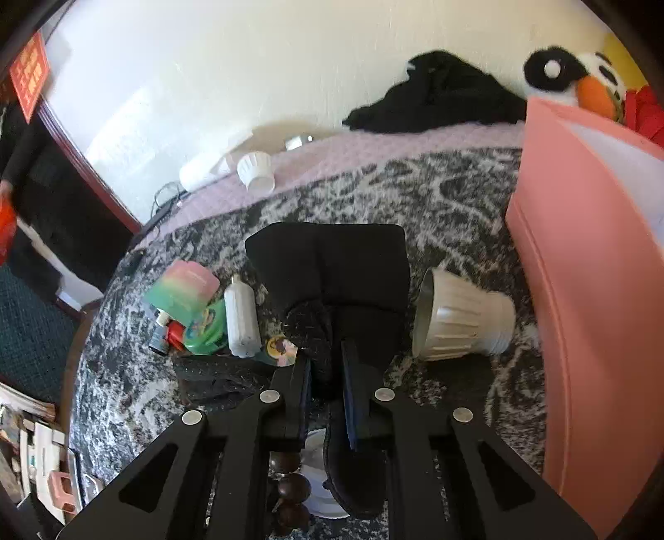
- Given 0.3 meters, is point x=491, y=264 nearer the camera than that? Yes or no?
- Yes
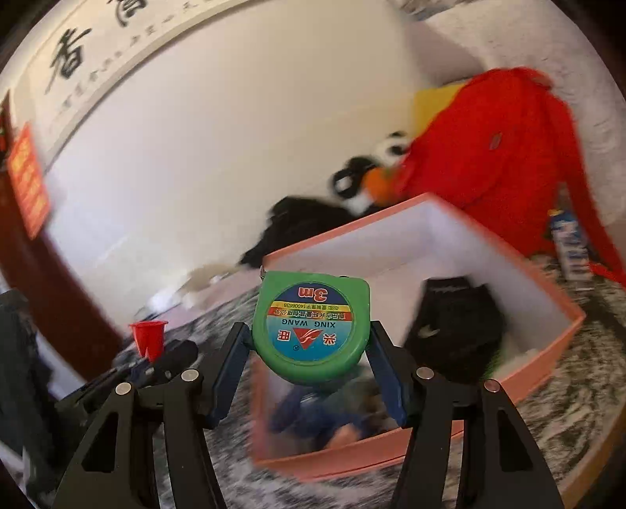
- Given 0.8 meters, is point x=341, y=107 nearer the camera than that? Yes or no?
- Yes
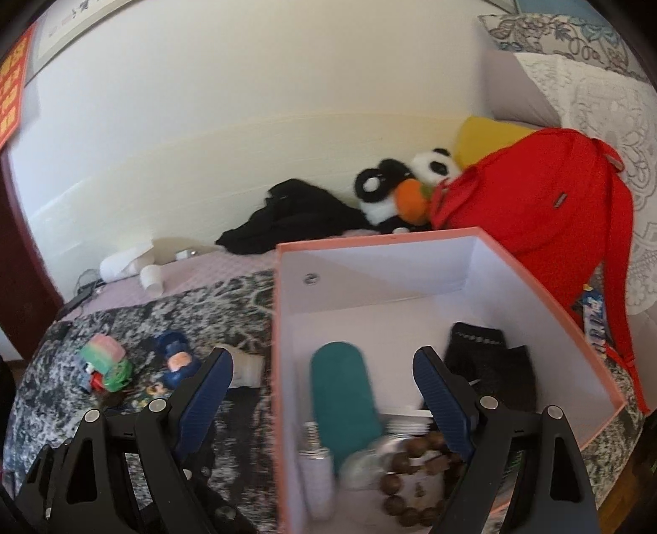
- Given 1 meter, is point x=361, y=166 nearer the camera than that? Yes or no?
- Yes
